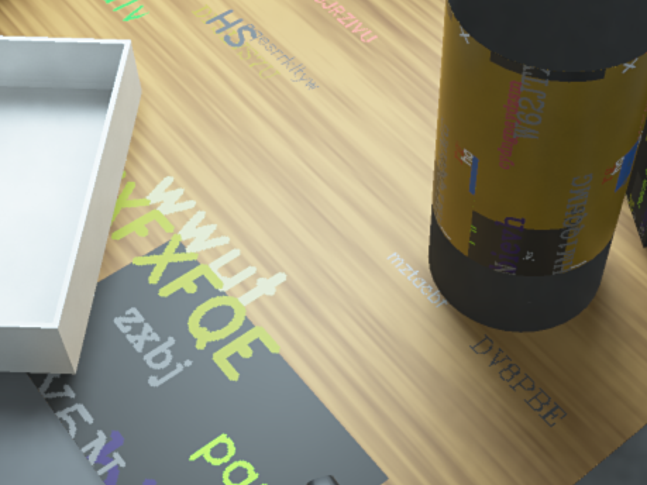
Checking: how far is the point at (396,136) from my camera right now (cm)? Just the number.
53.7
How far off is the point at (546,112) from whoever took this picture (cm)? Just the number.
36.4
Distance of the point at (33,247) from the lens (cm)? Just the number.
50.0
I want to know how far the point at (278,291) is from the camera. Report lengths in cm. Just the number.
48.5
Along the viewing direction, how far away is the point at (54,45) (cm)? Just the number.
53.6
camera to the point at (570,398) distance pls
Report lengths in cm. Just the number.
44.9
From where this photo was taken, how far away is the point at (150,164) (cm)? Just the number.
53.1
